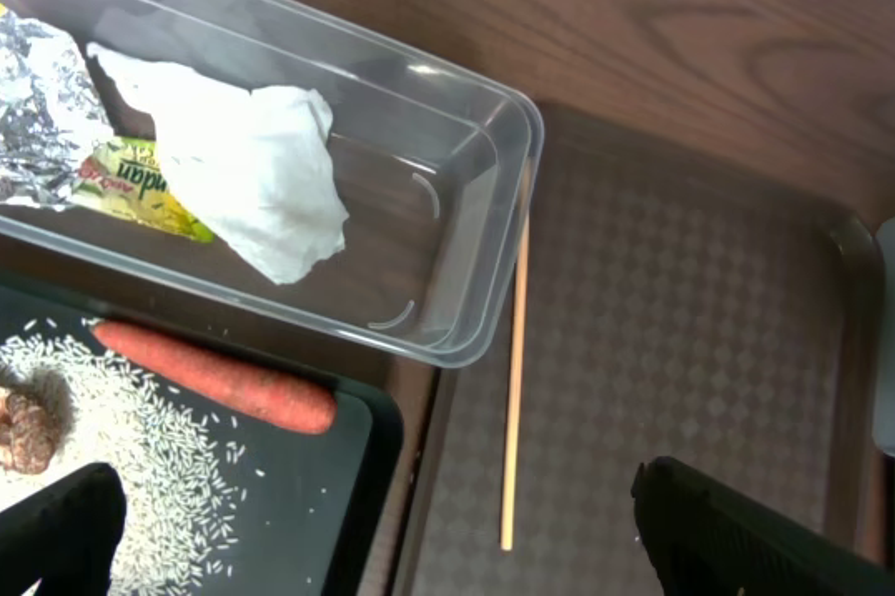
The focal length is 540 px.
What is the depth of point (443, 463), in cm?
32.0
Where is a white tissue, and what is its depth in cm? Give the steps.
Location: (247, 165)
Edges: (166, 178), (314, 91)
Apparent size = sqrt((314 - 166)^2 + (178 - 91)^2) = 172 px
Actual size: about 9.3 cm
Depth = focal length * actual size / apparent size = 540 * 9.3 / 172 = 29.2 cm
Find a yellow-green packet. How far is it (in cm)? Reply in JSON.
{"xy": [120, 188], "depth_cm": 28.8}
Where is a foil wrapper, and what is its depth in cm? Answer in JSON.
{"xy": [39, 129], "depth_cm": 28.1}
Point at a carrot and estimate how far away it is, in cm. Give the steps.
Location: (265, 393)
Edges: (94, 332), (334, 418)
Apparent size = sqrt((334 - 94)^2 + (418 - 332)^2) = 255 px
Actual size: about 13.5 cm
Depth = focal length * actual size / apparent size = 540 * 13.5 / 255 = 28.6 cm
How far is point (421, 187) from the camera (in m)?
0.340
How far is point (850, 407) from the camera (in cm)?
37.1
